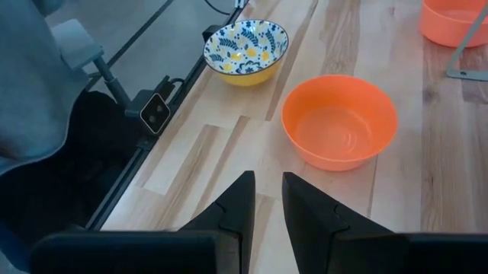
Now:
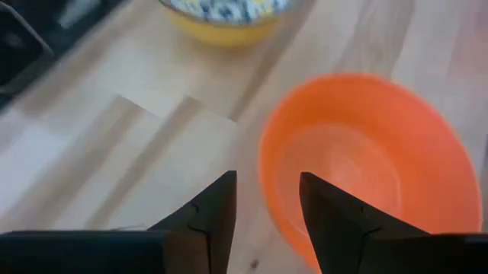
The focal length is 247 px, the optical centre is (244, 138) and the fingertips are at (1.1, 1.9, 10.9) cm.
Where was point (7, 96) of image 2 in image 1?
[156, 137]
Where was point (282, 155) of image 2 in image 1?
[299, 128]
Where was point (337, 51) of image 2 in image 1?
[317, 71]
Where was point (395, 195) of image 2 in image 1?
[367, 132]
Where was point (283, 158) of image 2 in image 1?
[300, 130]
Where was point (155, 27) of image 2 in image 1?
[214, 87]
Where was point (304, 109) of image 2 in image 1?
[303, 101]
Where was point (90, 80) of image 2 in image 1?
[190, 121]
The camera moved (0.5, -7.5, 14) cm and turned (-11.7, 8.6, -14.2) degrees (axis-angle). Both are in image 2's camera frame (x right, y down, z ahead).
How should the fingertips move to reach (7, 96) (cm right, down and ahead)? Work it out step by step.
In image 1: (156, 137)
Lens distortion: small
Without the rotation = (156, 137) rotated by (11.7, -8.6, 14.2) degrees = (118, 55)
Disparity in x = 118 − 7 = 111 px
Pixels from centre = 118 − 244 = -126 px
Depth = (focal length × move right − pixels from centre × move ahead) / disparity = (247 × 0.5 − (-126) × 14) / 111 = (123.5 − (-1764)) / 111 = 1887.5 / 111 = 17.0 cm
Right of the camera ≈ -16.6 cm
Down from the camera ≈ -3.0 cm
From the fingertips = (right, down, depth) − fingertips = (-16.6, -3.0, 17.0) − (1.1, 1.9, 10.9) = (-17.7, -4.9, 6.1) cm
If I closed now, would that point be between the fingertips? no
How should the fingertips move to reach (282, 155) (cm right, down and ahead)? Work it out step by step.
In image 1: (299, 128)
Lens distortion: small
Without the rotation = (299, 128) rotated by (11.7, -8.6, 14.2) degrees = (269, 87)
Disparity in y = 87 − 155 = -68 px
Pixels from centre = 87 − 138 = -51 px
Depth = (focal length × move down − pixels from centre × move ahead) / disparity = (247 × (-7.5) − (-51) × 14) / (-68) = (-1852.5 − (-714)) / (-68) = -1138.5 / (-68) = 16.7 cm
Right of the camera = (x − centre x) × depth / focal length = (282 − 244) × 16.7 / 247 = 2.6 cm
Down from the camera = (y − centre y) × depth / focal length = (155 − 138) × 16.7 / 247 = 1.1 cm
From the fingertips = (right, down, depth) − fingertips = (2.6, 1.1, 16.7) − (1.1, 1.9, 10.9) = (1.5, -0.8, 5.8) cm
If I closed now, would that point be between the fingertips? no
